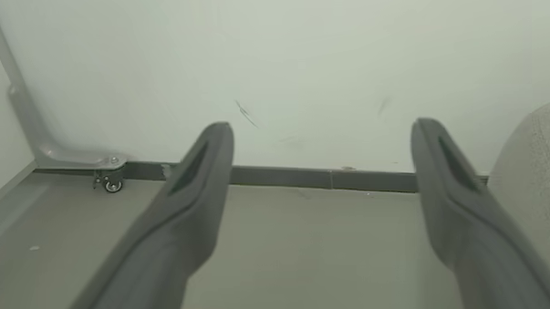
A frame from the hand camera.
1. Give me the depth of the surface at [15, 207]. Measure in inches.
41.0 in
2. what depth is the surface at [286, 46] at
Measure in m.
0.817 m
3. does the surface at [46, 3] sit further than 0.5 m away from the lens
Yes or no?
Yes
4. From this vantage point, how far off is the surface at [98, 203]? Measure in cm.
104.0 cm
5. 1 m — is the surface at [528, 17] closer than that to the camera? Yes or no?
Yes
